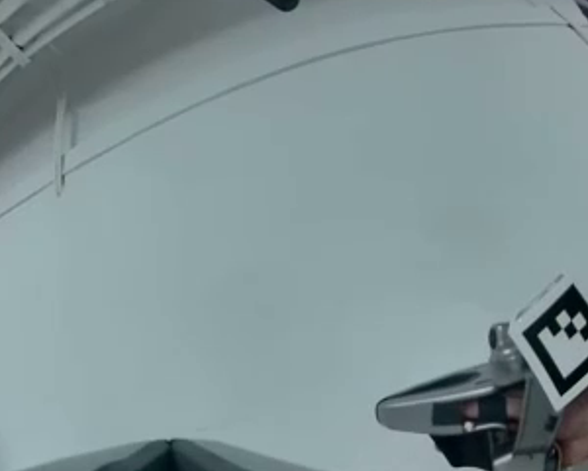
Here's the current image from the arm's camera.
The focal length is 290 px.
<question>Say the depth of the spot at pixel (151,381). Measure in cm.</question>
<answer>66.2 cm.</answer>
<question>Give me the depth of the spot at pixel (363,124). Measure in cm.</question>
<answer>93.7 cm.</answer>
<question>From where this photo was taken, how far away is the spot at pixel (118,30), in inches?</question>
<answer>58.7 in.</answer>
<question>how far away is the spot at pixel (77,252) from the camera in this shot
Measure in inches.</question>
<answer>33.7 in.</answer>
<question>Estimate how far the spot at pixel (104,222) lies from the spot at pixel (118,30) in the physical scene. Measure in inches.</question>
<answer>56.4 in.</answer>
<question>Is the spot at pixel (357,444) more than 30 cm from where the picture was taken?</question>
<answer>Yes.</answer>
